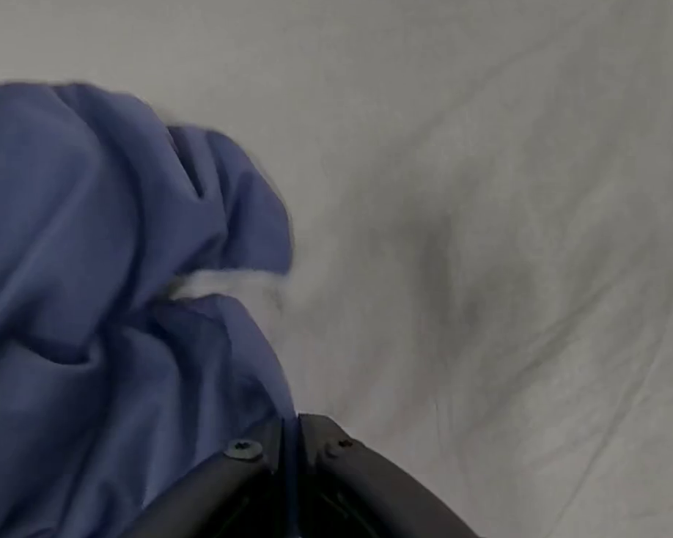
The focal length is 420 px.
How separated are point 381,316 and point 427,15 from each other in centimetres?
22.2

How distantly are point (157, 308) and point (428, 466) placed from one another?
0.14m

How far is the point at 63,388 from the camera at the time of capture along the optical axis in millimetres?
148

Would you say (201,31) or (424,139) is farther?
(201,31)

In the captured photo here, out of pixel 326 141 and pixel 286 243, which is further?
pixel 326 141

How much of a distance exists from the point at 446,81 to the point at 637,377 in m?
0.20

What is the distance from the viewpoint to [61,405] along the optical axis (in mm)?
147

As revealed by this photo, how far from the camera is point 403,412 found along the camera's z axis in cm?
16.9

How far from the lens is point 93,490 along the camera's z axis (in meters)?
0.15

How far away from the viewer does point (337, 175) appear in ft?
0.70

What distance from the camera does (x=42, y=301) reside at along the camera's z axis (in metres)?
0.15

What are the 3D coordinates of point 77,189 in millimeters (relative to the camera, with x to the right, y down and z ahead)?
(-111, -33, 153)

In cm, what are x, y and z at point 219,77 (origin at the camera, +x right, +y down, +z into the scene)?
(-7.6, -12.7, 24.9)

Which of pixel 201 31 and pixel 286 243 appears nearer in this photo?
pixel 286 243

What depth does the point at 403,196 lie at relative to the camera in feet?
0.68

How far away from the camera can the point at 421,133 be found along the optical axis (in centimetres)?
22.0

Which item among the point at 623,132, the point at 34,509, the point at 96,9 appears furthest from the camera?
the point at 96,9

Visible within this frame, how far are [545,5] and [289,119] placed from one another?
9.22 inches

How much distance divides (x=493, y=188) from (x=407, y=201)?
1.81 inches

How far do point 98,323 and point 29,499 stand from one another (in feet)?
0.31

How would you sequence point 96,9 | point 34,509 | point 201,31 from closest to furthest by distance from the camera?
point 34,509 < point 201,31 < point 96,9

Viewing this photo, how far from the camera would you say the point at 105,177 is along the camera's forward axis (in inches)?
6.31

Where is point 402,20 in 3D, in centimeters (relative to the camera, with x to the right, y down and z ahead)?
(5.1, -17.5, 26.1)
